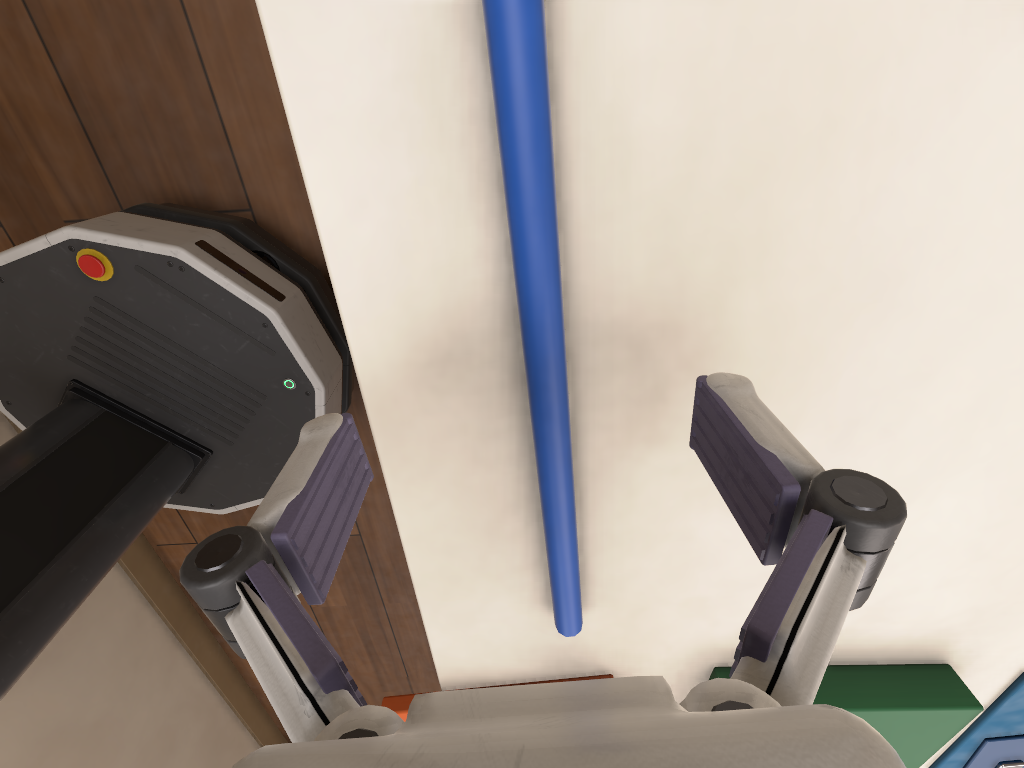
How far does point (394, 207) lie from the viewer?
0.503 feet

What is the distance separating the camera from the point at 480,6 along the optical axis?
0.13 m

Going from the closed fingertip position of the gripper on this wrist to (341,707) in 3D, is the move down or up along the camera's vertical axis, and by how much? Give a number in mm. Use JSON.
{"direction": "down", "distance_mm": 38}

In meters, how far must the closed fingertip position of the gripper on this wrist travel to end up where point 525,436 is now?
0.07

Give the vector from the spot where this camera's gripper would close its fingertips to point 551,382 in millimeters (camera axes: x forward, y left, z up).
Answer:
(36, -11, 13)

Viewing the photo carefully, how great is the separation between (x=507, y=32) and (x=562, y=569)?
0.21 m

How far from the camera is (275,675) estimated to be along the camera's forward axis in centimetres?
7.6

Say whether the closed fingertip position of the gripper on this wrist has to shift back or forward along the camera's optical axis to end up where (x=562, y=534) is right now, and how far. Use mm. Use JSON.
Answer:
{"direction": "forward", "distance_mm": 80}

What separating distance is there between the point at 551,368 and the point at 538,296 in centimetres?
2.8

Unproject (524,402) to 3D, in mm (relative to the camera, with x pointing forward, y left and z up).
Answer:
(195, -5, -8)

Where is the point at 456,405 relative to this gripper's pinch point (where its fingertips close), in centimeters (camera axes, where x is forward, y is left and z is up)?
(5.9, 2.7, 0.4)

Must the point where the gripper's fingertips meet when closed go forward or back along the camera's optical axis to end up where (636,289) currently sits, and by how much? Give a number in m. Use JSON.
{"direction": "forward", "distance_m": 0.034}

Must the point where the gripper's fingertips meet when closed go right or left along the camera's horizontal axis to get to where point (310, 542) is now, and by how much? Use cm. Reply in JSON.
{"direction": "left", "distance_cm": 4.8}

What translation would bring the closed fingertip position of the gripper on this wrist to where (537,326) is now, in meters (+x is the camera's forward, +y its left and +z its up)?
(0.024, -0.005, 0.033)

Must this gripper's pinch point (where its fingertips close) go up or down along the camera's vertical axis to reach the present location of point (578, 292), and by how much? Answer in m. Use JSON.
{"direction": "up", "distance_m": 0.046}

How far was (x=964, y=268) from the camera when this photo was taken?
16.7 centimetres

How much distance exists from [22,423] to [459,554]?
1.00 metres

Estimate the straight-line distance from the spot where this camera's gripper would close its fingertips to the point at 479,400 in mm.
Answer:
61

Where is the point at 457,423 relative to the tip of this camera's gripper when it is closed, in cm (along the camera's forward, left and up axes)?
(6.4, 2.8, -0.5)

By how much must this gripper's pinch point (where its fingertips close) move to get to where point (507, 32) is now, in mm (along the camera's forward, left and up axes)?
(-18, 5, 102)
